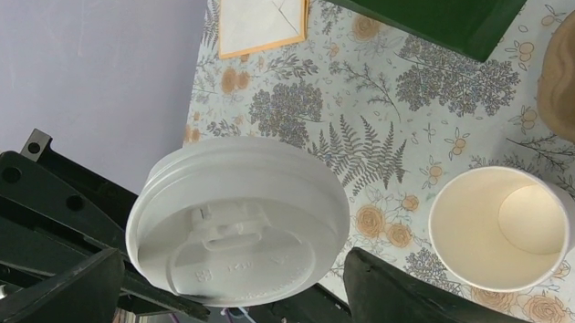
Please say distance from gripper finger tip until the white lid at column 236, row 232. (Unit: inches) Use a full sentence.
The distance from the fingertips to the white lid at column 236, row 232 is 0.4 inches.
